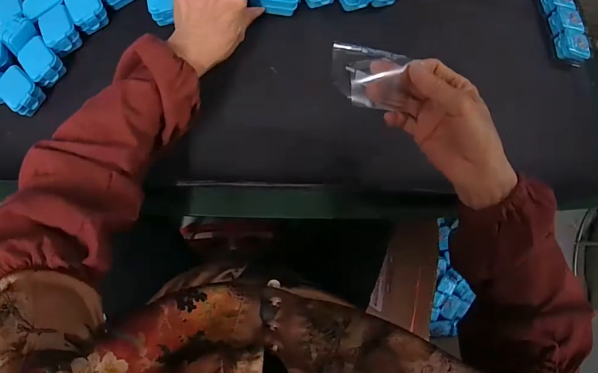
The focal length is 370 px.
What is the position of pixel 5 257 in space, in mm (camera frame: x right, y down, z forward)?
(-193, 53, 186)

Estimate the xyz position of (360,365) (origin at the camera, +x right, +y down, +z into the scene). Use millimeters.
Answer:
(51, 138, 257)

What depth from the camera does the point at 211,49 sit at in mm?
321

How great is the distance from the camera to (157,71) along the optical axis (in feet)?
0.91

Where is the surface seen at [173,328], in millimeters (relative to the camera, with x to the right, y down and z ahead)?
(-89, 107, 247)

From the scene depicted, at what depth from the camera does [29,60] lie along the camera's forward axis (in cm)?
33.2

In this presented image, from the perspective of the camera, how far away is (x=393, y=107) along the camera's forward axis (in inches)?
12.56

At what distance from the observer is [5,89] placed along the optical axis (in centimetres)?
32.6

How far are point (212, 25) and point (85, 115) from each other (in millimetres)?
147

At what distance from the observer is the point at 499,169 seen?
26.2 centimetres

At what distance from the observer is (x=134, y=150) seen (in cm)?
27.9

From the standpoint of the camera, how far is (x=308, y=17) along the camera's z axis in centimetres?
42.1

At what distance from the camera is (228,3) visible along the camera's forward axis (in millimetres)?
326

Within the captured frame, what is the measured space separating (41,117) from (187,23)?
9.30 inches
